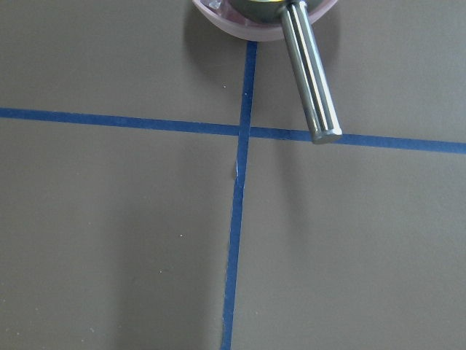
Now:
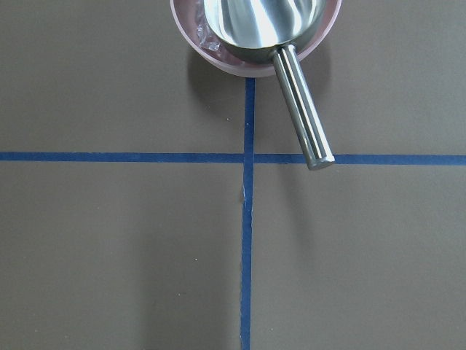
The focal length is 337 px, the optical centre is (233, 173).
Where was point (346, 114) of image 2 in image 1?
[353, 90]
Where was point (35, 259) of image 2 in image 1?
[6, 225]
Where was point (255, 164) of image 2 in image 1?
[250, 138]
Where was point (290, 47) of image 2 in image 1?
[301, 3]
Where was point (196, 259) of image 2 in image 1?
[180, 235]
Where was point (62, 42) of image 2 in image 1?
out of view
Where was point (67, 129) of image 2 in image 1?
[47, 85]
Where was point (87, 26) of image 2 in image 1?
out of view
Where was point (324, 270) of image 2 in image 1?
[315, 255]
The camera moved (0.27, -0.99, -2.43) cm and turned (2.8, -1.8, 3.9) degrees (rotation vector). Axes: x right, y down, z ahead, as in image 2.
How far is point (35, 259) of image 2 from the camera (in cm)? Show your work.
Match in image 1: (6, 225)
Lens distortion: small
Corrected for the turn = (6, 225) rotated by (-2.8, 1.8, -3.9) degrees = (23, 256)
Parallax in x = 23 - 35 = -12 px
Pixels from centre = 23 - 233 = -210 px
Depth = (focal length * move right - pixels from centre * move ahead) / parallax = (337 * 0.27 - (-210) * (-2.43)) / (-12) = (90.99 - 510.3) / (-12) = -419.31 / (-12) = 34.9 cm
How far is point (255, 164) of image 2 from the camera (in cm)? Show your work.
Match in image 1: (250, 138)
Lens distortion: small
Corrected for the turn = (250, 138) rotated by (-2.8, 1.8, -3.9) degrees = (259, 153)
Parallax in y = 153 - 164 = -11 px
Pixels from centre = 153 - 173 = -20 px
Depth = (focal length * move down - pixels from centre * move ahead) / parallax = (337 * (-0.99) - (-20) * (-2.43)) / (-11) = (-333.63 - 48.6) / (-11) = -382.23 / (-11) = 34.7 cm
